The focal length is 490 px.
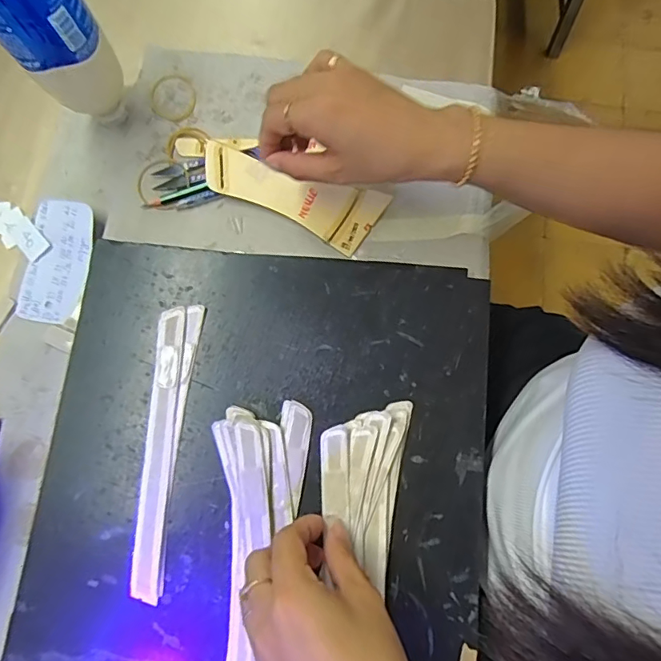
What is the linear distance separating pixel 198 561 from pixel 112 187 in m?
0.315

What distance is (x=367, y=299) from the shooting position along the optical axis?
36.8 centimetres

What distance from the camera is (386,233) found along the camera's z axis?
1.393ft

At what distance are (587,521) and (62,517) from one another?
322mm

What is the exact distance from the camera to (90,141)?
0.441m

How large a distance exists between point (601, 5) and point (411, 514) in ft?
4.944

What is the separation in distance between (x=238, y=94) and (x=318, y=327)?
246 millimetres

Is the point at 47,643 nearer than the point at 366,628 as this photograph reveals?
No

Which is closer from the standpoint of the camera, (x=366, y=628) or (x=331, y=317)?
(x=366, y=628)

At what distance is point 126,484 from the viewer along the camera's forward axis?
13.31 inches

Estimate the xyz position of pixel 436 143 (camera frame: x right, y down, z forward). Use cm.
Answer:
(6.9, -12.1, 31.8)

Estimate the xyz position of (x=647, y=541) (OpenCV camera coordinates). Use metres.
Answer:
(0.123, 0.082, 0.190)

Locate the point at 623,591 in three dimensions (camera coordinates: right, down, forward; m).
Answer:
(0.114, 0.101, 0.190)

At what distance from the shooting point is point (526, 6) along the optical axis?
50.69 inches

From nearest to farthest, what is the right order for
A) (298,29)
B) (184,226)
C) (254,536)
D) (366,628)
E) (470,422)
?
(366,628) → (254,536) → (470,422) → (184,226) → (298,29)

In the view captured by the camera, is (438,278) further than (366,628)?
Yes

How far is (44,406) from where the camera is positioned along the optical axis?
0.392 meters

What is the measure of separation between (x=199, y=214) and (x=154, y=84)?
13.8 centimetres

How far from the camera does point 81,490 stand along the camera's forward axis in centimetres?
33.8

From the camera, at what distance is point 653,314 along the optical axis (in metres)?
0.214

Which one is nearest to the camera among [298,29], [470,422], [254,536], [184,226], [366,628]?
[366,628]

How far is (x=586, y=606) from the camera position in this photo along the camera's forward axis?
19.7cm

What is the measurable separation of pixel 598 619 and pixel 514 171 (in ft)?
0.872
